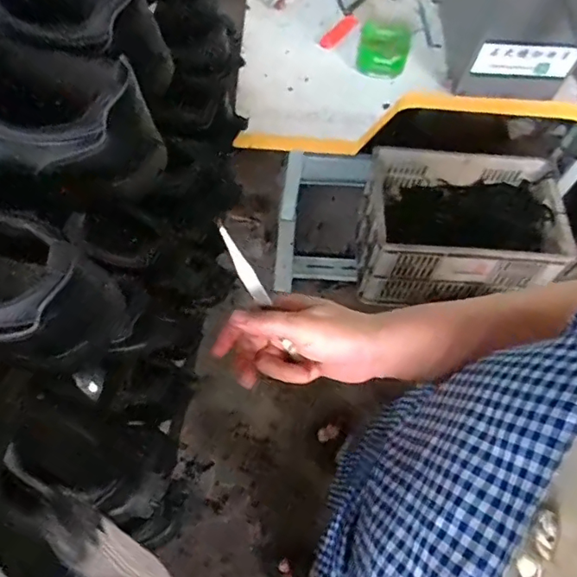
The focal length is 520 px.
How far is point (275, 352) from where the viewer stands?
44.4cm

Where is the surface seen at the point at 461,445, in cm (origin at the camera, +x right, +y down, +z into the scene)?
(9.7, 8.8, 29.5)

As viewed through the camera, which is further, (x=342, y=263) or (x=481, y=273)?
(x=342, y=263)

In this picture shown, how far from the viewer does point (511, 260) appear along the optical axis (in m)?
1.47

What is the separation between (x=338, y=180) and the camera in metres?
1.78

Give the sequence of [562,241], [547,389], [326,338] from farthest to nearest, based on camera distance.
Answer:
[562,241] → [326,338] → [547,389]

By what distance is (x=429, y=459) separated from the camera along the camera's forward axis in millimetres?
316

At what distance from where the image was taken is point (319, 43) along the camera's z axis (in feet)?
3.67

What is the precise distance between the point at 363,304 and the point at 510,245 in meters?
0.52

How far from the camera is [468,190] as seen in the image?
1.68m

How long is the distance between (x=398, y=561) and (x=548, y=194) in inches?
60.40

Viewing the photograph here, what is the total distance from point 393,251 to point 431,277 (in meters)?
0.23

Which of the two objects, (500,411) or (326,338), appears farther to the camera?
(326,338)

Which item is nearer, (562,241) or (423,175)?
(562,241)

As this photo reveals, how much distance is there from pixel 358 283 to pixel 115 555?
5.092 ft

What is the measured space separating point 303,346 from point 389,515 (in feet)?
0.44

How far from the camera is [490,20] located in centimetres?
91.5

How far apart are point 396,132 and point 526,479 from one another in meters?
1.47

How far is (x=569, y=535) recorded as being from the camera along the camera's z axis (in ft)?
0.70

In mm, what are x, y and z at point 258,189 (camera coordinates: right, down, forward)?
(-100, -332, 1742)

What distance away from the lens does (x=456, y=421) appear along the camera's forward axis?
315mm

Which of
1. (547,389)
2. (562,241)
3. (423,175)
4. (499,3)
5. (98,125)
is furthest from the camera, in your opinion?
(423,175)

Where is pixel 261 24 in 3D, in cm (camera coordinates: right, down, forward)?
(-5.8, -56.0, 110.3)
